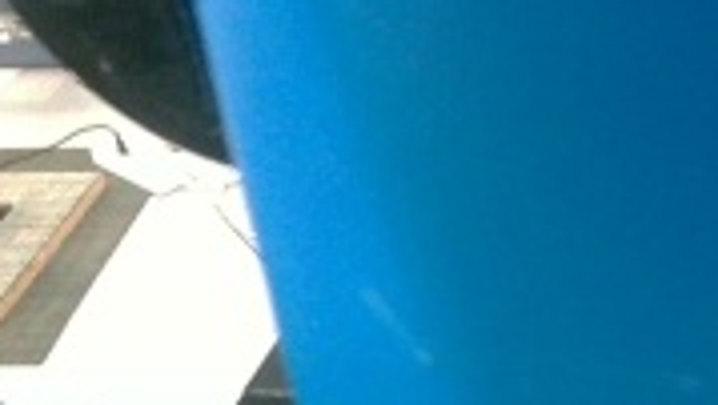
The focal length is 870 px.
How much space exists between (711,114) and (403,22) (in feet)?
0.05

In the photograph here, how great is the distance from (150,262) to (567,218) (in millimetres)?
1875

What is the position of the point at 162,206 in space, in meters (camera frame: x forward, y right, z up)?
(2.056, -0.418, -0.013)

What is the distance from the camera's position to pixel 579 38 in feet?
0.12

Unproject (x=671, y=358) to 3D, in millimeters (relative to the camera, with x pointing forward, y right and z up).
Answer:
(42, 16, -8)

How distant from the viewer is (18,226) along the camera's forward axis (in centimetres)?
204.6

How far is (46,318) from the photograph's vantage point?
177.9cm

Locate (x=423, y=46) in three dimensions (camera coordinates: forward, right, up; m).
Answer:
(0.039, 0.003, 0.007)

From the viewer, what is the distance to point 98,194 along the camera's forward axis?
215.2 centimetres

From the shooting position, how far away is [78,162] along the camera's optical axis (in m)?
2.32

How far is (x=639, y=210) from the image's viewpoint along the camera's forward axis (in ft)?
0.13

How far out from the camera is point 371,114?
0.04m

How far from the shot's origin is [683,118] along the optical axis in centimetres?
3.6

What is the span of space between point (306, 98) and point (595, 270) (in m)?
0.02

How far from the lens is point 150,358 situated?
1.61 m
